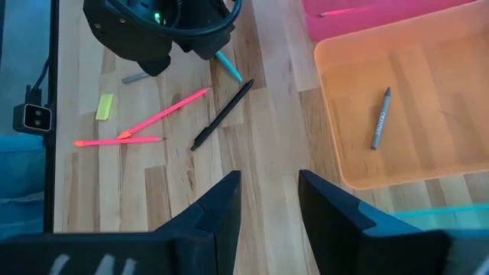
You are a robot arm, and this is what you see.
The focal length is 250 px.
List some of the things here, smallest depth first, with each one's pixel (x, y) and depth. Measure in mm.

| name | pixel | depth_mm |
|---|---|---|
| orange plastic bin | [435, 65] | 336 |
| gray marker | [386, 99] | 338 |
| black pen | [205, 134] | 389 |
| blue pen | [219, 55] | 404 |
| pink pencil | [156, 118] | 415 |
| black camera | [30, 118] | 419 |
| pink pencil | [80, 143] | 438 |
| gray crayon | [128, 79] | 443 |
| yellow-green eraser | [105, 100] | 447 |

